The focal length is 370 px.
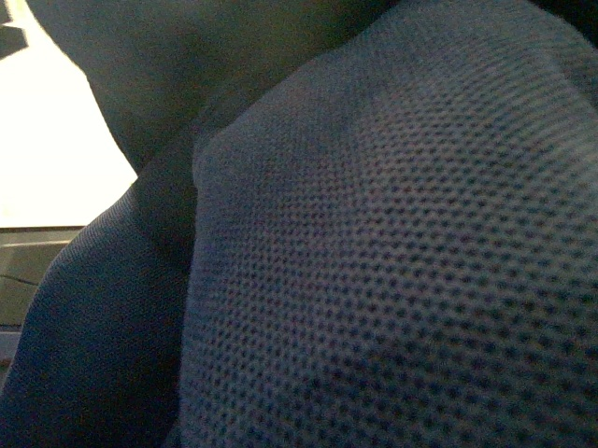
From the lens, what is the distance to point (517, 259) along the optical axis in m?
0.054

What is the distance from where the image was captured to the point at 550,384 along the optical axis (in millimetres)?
47

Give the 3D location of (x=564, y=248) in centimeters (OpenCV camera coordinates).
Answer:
(3.8, 0.3, 5.3)

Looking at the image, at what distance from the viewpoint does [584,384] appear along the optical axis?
46 millimetres

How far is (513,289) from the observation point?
2.04 inches

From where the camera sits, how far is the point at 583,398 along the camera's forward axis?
0.046m

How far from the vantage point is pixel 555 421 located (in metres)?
0.046

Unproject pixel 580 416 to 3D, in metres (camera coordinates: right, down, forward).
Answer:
(0.035, 0.023, 0.046)

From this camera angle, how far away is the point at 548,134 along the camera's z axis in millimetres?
60

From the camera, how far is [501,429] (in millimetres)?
47

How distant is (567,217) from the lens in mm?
55
